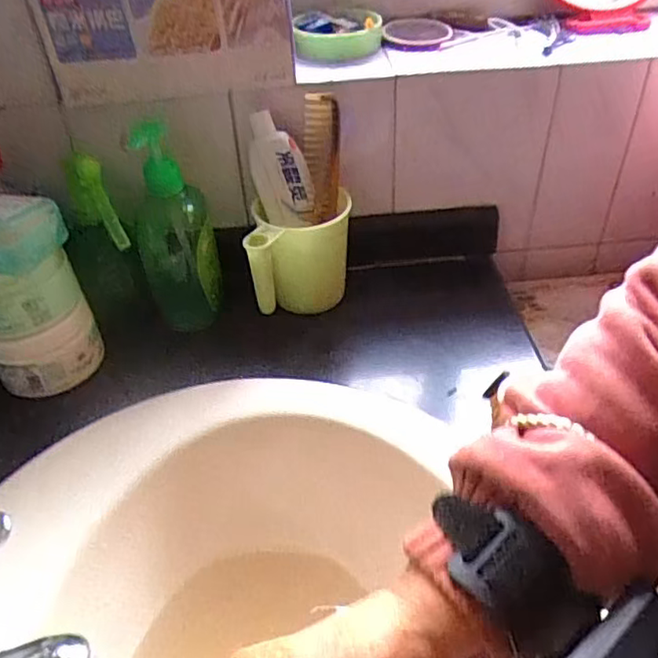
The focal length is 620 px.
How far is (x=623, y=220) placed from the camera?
2.132 feet

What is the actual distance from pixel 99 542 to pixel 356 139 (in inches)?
15.50

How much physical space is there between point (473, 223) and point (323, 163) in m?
0.184

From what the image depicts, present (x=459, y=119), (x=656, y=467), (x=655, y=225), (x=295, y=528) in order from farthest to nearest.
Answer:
(x=655, y=225)
(x=459, y=119)
(x=295, y=528)
(x=656, y=467)

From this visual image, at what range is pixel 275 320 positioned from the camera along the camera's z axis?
59.1 centimetres

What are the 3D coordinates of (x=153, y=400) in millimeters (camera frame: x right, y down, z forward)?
(-145, 60, 516)

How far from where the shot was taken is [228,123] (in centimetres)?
55.1

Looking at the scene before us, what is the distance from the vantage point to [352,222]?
62.3 cm

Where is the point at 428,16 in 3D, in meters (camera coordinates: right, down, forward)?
(0.103, -0.325, 0.647)

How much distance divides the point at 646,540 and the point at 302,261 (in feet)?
1.166

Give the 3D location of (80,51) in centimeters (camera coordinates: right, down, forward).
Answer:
(-20.1, -22.5, 50.5)

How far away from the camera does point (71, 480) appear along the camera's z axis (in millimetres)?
462

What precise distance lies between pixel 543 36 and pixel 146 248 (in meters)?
0.445

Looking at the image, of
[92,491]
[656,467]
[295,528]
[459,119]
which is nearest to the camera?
[656,467]

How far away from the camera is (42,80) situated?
0.525 m

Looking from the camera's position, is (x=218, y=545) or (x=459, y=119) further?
(x=459, y=119)

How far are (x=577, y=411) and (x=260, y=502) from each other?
30.2 cm

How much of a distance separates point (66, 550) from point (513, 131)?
20.16 inches

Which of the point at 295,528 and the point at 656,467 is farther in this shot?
the point at 295,528

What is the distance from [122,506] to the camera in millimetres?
443

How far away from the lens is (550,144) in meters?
0.601

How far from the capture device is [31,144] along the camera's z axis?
22.07 inches

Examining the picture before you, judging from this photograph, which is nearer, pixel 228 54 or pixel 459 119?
pixel 228 54
